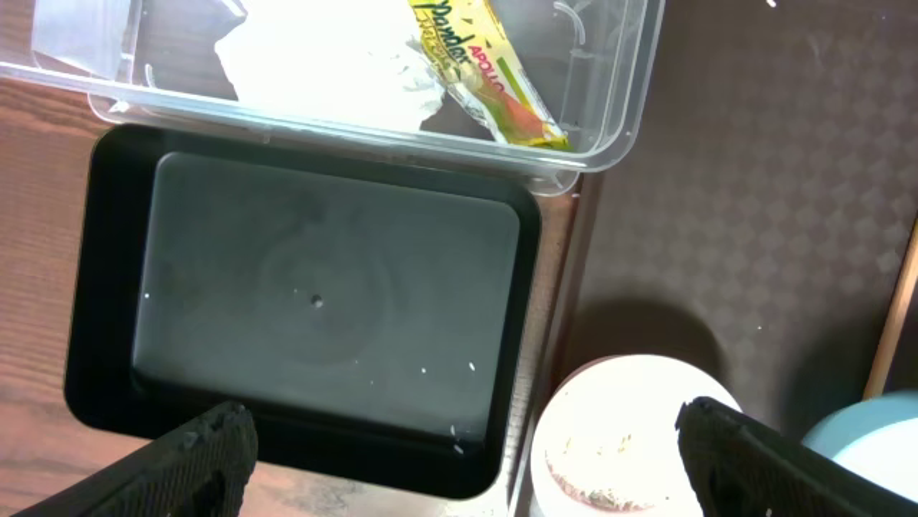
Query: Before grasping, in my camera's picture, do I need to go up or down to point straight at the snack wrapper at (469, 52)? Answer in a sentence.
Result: As shown by the wrist cam, the gripper reaches the snack wrapper at (469, 52) in aim by moving up.
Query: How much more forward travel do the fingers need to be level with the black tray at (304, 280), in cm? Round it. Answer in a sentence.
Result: Depth-wise, along the approach, the black tray at (304, 280) lies in front of the fingers by 20 centimeters.
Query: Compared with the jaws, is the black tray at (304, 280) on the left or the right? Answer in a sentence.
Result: Aligning the TCP with the black tray at (304, 280) requires a shift to the left.
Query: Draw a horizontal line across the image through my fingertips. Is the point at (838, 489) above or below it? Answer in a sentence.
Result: In the image, the point at (838, 489) is below the fingertips.
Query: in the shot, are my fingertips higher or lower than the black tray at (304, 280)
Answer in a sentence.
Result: The fingertips are lower in the shot.
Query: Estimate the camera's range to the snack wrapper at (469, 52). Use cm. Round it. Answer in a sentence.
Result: The camera sees the snack wrapper at (469, 52) at a depth of 28 centimeters.
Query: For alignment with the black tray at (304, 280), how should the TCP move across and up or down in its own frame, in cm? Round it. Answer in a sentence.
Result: In the gripper's own frame, pointing the fingers straight at the black tray at (304, 280) calls for a shift of 10 centimeters left and 8 centimeters down.
